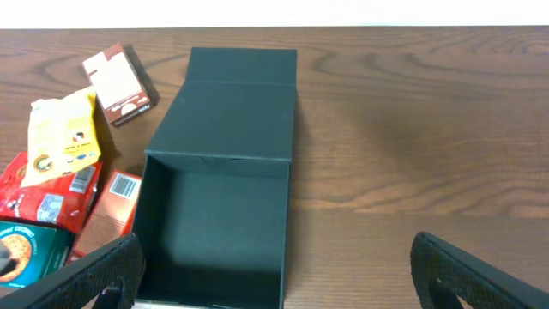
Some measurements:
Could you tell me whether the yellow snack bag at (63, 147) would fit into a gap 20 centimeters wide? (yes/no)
yes
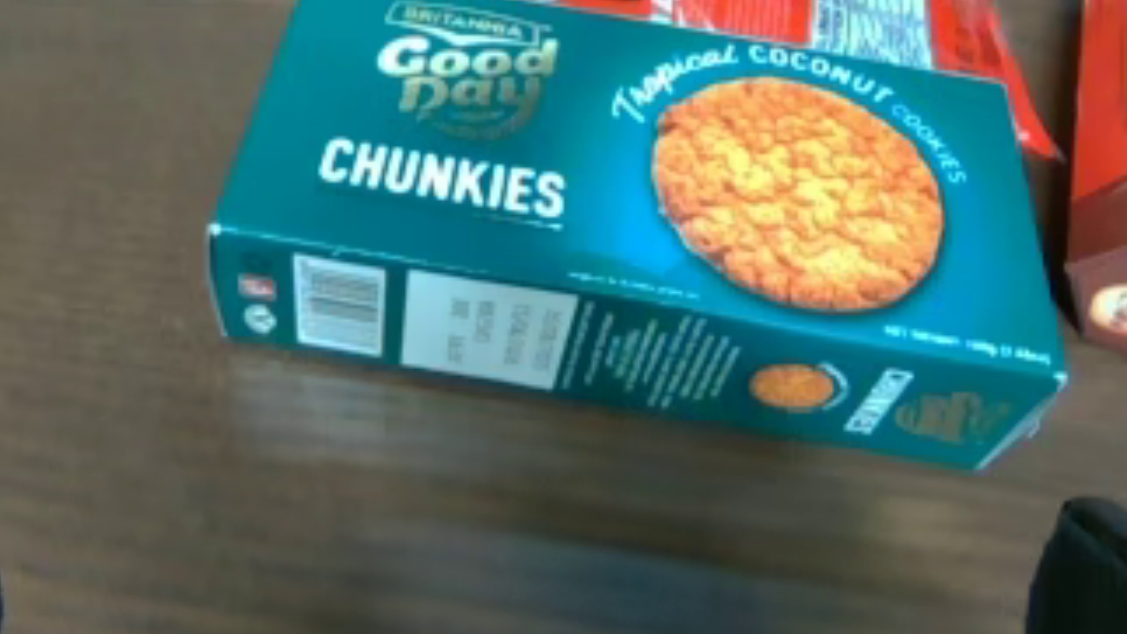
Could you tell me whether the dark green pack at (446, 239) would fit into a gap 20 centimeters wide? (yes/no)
yes
